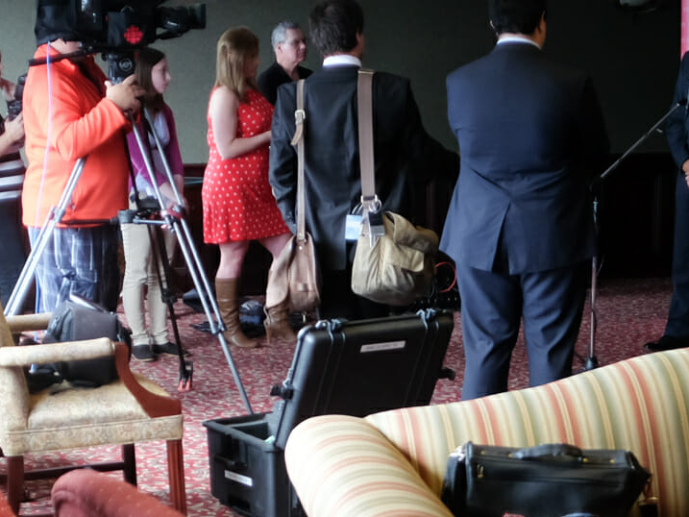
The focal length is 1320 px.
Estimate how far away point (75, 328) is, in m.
3.842
